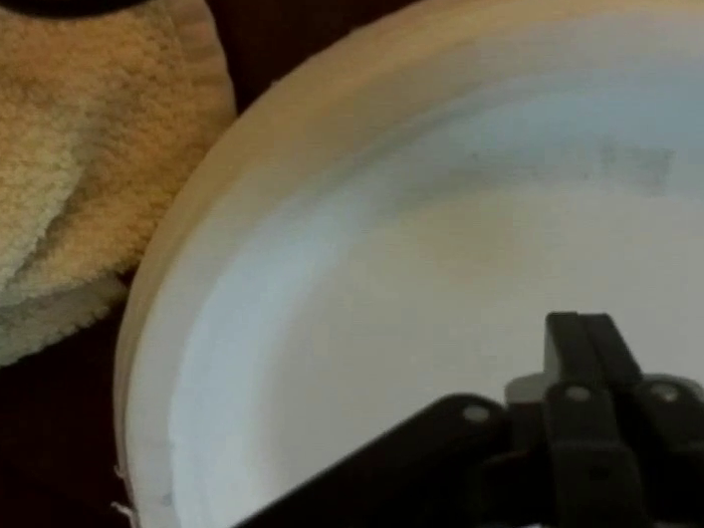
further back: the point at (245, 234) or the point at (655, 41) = The point at (245, 234).
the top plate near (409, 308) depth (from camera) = 19.3 cm.
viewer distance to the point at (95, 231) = 18.9 cm.
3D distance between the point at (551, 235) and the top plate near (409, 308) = 4.2 cm.
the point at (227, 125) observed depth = 18.4 cm.
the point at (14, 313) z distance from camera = 20.2 cm.
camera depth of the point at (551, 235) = 18.2 cm.
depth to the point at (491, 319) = 19.3 cm.
